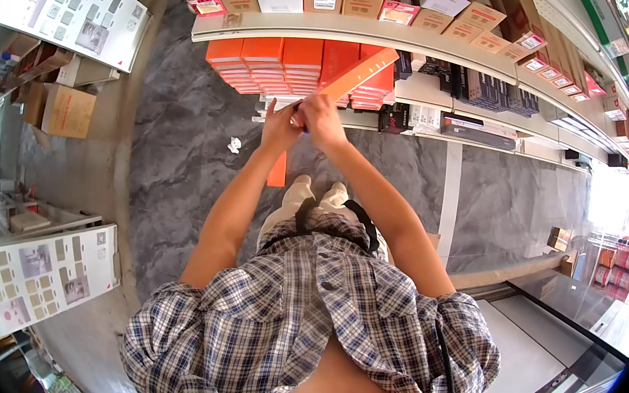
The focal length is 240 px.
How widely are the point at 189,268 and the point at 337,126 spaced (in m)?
0.371

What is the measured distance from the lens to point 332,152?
459 mm

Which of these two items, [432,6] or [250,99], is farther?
[250,99]

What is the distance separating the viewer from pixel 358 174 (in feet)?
1.454

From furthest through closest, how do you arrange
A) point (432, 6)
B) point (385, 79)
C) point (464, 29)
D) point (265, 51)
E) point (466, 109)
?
point (466, 109), point (385, 79), point (265, 51), point (464, 29), point (432, 6)

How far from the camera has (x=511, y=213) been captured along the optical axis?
1569 millimetres

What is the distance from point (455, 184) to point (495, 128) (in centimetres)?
49.4

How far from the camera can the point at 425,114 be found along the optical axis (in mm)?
1108

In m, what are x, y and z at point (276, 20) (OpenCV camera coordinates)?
(-0.087, -0.401, 0.438)

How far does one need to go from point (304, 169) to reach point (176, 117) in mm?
1001

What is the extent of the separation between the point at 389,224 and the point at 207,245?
0.305m

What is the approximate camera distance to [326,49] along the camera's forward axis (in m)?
0.585

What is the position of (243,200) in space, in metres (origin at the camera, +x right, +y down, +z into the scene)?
(-0.132, 0.009, 0.433)

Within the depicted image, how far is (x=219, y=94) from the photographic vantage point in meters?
1.431

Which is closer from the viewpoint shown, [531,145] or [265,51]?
[265,51]

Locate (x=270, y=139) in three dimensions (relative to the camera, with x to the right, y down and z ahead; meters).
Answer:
(-0.092, -0.119, 0.488)

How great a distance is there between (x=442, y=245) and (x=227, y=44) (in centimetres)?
173.2

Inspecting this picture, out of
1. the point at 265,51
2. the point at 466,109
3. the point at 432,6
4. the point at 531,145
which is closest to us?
the point at 432,6

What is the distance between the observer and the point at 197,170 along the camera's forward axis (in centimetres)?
142.0

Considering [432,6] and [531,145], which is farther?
[531,145]

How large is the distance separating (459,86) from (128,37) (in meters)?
2.344

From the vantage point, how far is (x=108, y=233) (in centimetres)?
144.0

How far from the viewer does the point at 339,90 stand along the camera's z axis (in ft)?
1.596
